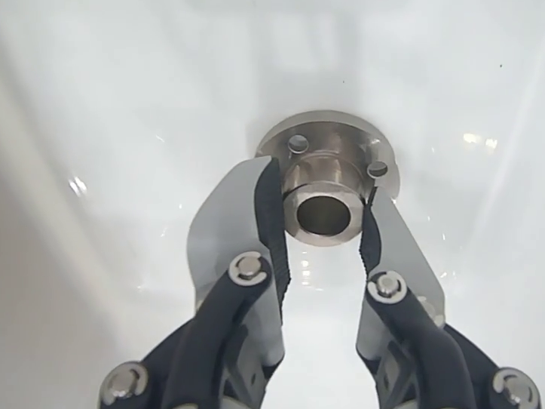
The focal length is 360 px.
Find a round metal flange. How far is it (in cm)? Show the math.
Pixel: (332, 157)
Edge pixels: (282, 193), (392, 150)
Size in pixels = sqrt((392 - 282)^2 + (193 - 150)^2) = 118 px
Physical size: about 4.2 cm
Depth = focal length * physical size / size in pixels = 360 * 4.2 / 118 = 12.8 cm
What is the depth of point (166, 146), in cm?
13.2
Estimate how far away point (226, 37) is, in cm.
10.8
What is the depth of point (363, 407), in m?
0.283
